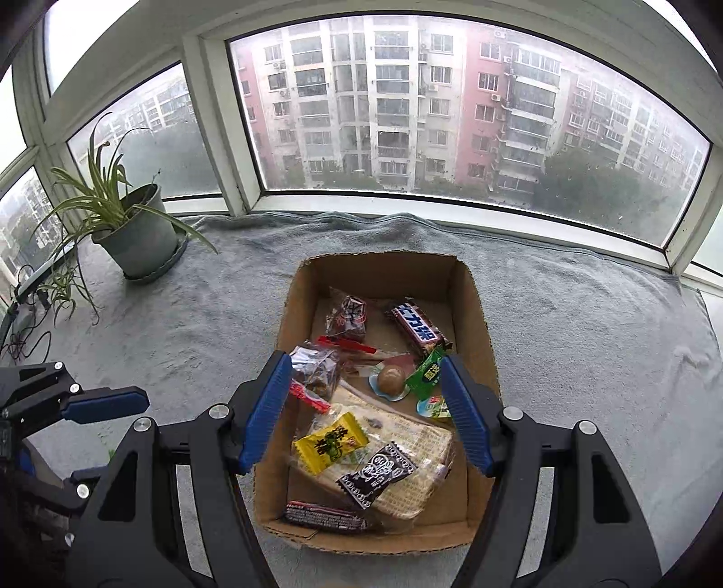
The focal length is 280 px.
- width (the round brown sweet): 26 millimetres.
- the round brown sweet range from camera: 245 millimetres.
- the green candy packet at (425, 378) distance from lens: 238 millimetres.
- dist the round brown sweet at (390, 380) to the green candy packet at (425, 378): 32 millimetres.
